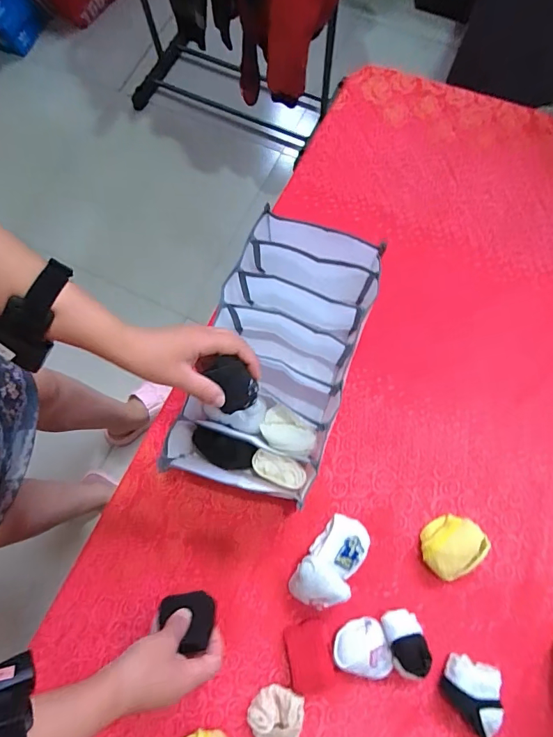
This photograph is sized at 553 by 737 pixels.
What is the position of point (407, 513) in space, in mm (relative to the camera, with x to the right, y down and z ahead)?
(180, 198, 565)

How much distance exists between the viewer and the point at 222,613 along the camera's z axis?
54.1 cm

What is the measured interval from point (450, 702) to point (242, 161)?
132.1 centimetres

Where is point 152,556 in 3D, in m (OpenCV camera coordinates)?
(-0.167, 0.252, 0.553)

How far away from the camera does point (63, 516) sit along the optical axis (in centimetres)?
82.4

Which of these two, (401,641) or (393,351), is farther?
(393,351)

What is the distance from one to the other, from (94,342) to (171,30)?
1676 millimetres

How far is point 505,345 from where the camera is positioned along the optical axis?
2.043ft

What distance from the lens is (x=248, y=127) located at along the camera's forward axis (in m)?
1.275

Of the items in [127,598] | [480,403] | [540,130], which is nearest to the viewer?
[127,598]

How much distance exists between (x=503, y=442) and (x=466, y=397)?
0.077 m

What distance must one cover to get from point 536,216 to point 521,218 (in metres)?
0.025

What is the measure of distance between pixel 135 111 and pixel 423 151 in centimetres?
106.3

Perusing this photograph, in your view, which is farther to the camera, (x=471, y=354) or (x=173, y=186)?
(x=173, y=186)

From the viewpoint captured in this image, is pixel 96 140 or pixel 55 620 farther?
pixel 96 140

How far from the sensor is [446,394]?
1.991 ft

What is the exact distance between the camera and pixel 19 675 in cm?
36.9

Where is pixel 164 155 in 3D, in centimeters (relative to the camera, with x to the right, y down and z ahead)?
(-37.2, -70.5, 134.3)

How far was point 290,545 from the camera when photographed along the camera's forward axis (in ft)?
1.833

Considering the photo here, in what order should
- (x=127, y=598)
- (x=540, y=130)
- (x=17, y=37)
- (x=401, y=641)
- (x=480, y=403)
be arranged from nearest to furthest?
(x=401, y=641)
(x=127, y=598)
(x=480, y=403)
(x=540, y=130)
(x=17, y=37)

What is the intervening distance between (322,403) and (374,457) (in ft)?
0.347

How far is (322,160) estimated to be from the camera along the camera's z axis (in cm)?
69.4

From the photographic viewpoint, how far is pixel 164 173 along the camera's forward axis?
1.353m
